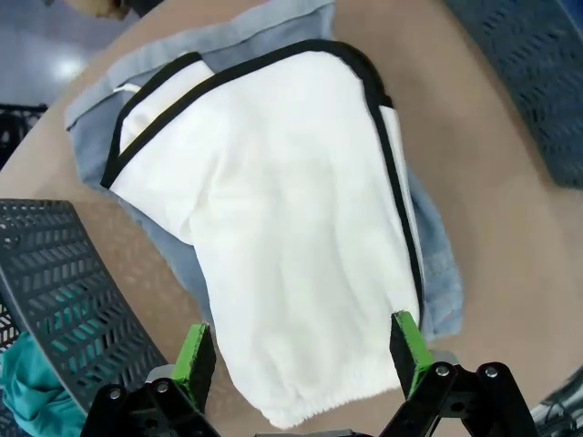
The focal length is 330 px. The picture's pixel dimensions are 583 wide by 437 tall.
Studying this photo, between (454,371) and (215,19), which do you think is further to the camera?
(215,19)

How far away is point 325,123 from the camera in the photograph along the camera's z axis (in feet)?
0.699

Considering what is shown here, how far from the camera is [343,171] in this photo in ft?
0.700

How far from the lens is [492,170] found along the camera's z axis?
0.823 feet

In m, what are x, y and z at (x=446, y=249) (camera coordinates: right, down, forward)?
(0.118, 0.023, 0.229)

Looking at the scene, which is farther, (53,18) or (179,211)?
(53,18)

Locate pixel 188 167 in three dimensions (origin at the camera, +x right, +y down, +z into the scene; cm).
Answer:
(-7.4, -3.8, 23.0)

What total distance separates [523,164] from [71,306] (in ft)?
1.354

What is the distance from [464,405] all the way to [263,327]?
15.2 centimetres

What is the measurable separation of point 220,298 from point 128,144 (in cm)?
14.0

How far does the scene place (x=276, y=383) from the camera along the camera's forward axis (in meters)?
0.218

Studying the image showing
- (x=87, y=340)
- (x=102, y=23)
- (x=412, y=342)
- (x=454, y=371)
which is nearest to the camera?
(x=454, y=371)

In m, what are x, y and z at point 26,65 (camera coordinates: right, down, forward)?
(-1.411, -0.831, 1.205)

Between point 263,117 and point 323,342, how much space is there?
0.531 ft

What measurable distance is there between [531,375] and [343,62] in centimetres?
36.7

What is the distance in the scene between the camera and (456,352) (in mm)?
269

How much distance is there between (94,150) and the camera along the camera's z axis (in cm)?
25.0

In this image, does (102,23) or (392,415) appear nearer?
(392,415)

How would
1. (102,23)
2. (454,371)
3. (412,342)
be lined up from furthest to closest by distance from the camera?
(102,23)
(412,342)
(454,371)

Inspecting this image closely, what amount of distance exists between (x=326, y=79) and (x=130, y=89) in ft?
0.507

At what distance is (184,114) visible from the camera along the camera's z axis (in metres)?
0.225

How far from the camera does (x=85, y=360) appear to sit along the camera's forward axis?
20.0 centimetres

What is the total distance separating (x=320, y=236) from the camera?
0.216m
